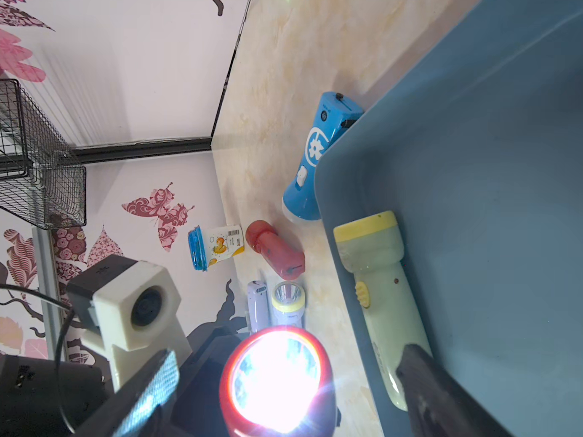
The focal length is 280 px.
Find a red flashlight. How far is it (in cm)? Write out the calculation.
Location: (277, 389)
Opposite edges: (219, 395), (334, 395)
Apparent size = 334 - 219 = 115 px
Actual size ~ 4.3 cm
Depth = focal length * actual size / apparent size = 280 * 4.3 / 115 = 10.5 cm
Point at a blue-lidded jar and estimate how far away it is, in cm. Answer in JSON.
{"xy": [218, 243], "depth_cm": 63.7}
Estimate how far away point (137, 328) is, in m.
0.143
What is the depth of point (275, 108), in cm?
39.4
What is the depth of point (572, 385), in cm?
13.2
